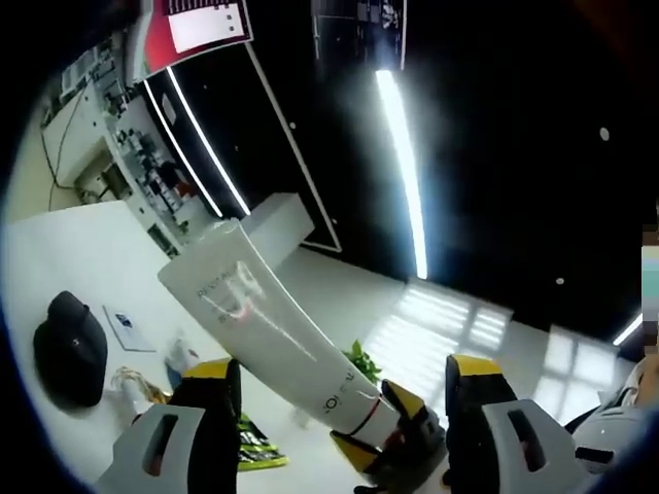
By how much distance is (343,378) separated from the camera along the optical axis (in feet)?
0.394

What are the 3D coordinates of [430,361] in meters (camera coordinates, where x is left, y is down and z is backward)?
(-1.098, 1.226, -2.263)

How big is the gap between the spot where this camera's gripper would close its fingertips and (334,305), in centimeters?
319.9

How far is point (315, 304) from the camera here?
3.365m

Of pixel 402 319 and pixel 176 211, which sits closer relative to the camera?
pixel 402 319

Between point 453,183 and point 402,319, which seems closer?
point 453,183

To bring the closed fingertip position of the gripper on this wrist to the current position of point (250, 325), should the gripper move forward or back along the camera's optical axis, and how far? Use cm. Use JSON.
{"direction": "back", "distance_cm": 2.8}

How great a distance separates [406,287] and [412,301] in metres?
0.252

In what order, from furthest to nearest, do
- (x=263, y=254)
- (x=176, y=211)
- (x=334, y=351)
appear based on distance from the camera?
(x=176, y=211)
(x=263, y=254)
(x=334, y=351)

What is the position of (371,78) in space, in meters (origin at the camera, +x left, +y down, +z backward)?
(-0.287, -1.659, -1.468)

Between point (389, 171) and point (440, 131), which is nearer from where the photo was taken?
point (440, 131)

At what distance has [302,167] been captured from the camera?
2752 millimetres

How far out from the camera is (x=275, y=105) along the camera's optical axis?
2090mm

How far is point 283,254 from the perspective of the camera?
326.7 centimetres

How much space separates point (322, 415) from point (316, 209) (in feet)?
11.023

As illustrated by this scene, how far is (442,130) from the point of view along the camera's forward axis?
1.496 m

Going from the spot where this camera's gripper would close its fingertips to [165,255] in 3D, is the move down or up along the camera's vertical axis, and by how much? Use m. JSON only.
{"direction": "up", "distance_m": 0.070}

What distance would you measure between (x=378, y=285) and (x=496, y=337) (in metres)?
1.917

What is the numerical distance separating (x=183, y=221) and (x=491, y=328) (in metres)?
6.191

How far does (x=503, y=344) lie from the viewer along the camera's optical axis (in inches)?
79.35

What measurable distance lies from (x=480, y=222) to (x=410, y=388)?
78.77 inches

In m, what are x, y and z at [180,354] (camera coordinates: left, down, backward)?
(0.193, 0.115, -0.194)

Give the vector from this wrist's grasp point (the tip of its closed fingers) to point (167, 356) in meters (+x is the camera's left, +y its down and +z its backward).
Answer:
(0.214, 0.071, -0.065)

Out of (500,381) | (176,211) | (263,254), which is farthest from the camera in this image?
(176,211)

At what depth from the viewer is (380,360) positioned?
248.1cm

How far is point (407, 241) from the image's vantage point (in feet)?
9.041

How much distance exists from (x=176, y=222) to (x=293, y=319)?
5.298 m
